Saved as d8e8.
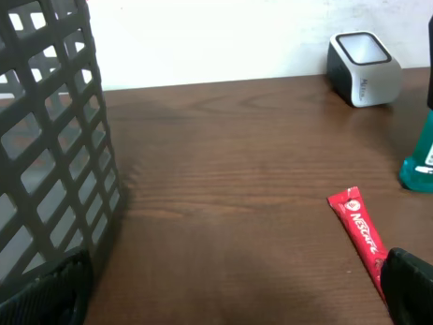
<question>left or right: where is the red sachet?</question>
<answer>right</answer>
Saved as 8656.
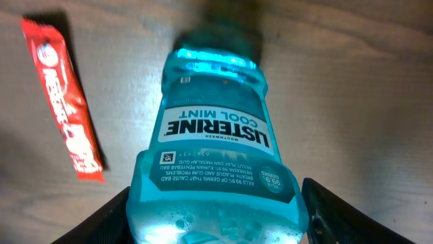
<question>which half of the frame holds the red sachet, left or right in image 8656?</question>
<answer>left</answer>
